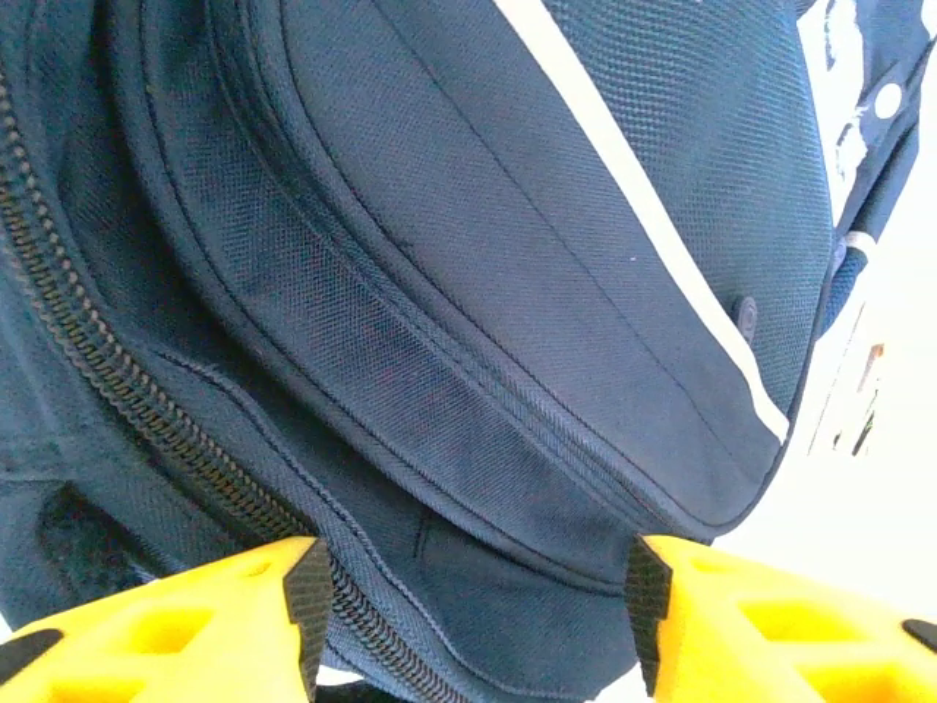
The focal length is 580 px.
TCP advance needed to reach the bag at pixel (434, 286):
26 millimeters.
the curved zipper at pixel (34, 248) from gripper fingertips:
77 millimeters.
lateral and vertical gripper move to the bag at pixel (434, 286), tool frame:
8 millimeters to the left / 38 millimeters up.
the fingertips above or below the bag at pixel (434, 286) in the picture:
Below.
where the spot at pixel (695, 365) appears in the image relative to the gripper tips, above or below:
Above.
